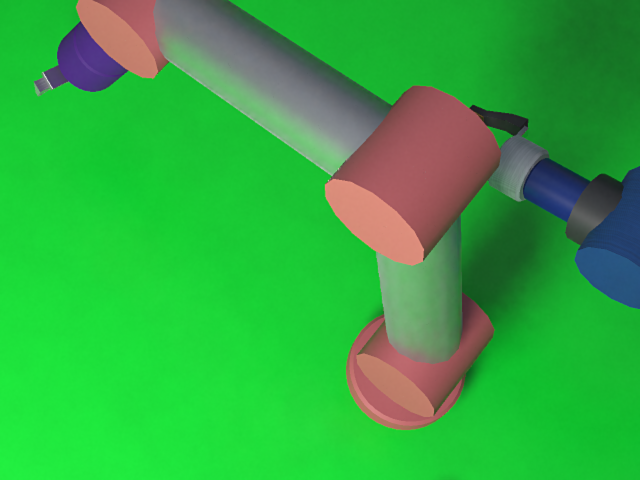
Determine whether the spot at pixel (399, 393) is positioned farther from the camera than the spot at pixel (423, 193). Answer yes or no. yes
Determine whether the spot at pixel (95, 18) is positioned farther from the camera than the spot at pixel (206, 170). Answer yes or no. no
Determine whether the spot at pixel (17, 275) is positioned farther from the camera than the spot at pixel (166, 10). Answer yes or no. yes
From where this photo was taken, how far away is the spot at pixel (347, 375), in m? about 1.54 metres
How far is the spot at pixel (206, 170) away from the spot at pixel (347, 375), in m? about 0.31 metres
